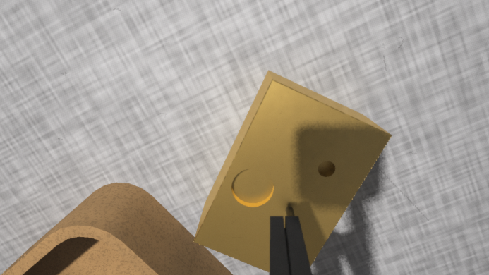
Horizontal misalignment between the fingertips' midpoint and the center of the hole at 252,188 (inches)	0.6
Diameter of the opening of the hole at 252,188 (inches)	1.0
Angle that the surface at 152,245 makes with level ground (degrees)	90
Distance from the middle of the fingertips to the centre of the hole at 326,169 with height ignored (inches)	1.2
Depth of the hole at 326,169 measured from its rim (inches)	0.3
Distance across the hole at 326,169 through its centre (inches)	0.4
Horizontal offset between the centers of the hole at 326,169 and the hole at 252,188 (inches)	1.8
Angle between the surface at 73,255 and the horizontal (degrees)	0
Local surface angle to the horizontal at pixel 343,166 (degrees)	0
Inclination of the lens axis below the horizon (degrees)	71
